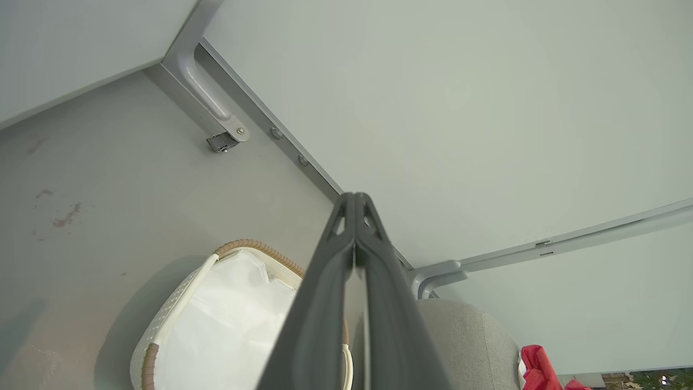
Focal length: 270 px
Question: The clothing at pixel (x=538, y=371) — depth in inches? Leave out the unit.
Answer: 20.4

Question: The point at (x=614, y=358) — depth in inches? Leave out the unit.
Answer: 40.5

Question: The point at (x=466, y=57) — depth in inches? Leave out the unit.
Answer: 19.3

Question: The point at (x=333, y=68) — depth in inches? Leave out the unit.
Answer: 21.9

Question: The point at (x=158, y=337) — depth in inches? Leave out the unit.
Answer: 10.5

